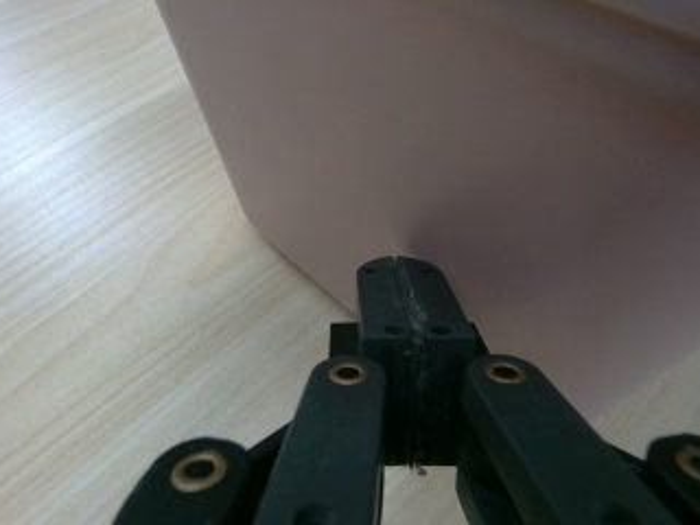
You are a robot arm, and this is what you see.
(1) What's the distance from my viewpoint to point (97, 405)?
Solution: 15.5 centimeters
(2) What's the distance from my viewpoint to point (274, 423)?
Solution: 14.8 centimeters
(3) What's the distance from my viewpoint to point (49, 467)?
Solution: 14.5 centimeters
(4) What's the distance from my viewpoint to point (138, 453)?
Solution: 14.6 centimeters
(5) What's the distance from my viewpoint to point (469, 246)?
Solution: 8.6 centimeters
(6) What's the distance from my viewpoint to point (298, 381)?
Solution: 15.5 centimeters
